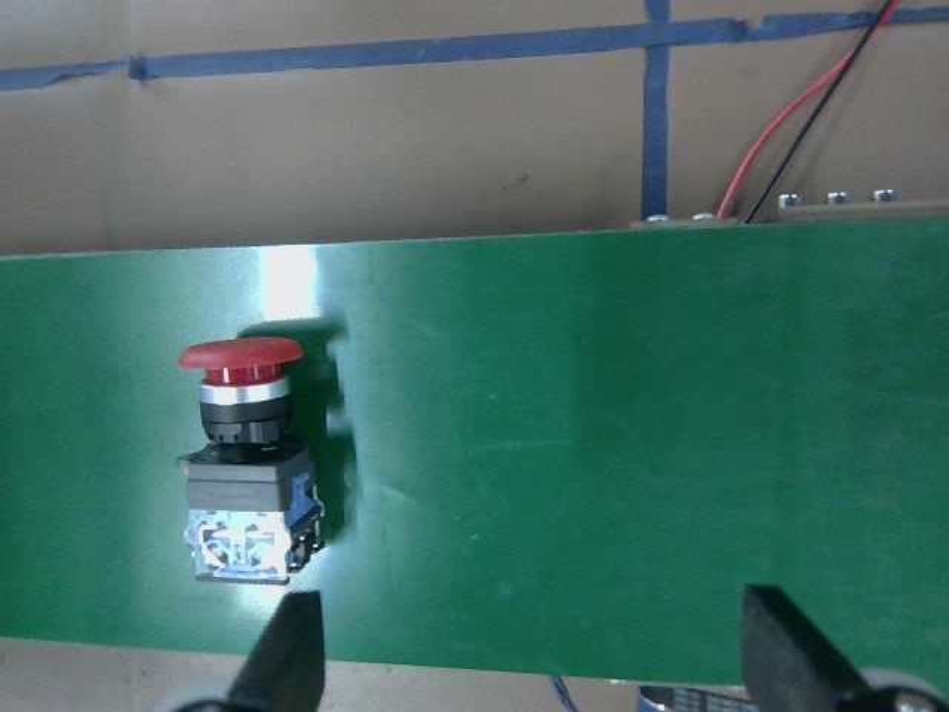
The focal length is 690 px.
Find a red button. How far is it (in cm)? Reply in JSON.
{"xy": [235, 362], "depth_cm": 22.4}
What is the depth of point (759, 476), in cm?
22.2
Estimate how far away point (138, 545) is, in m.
0.260
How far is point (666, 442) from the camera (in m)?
0.226
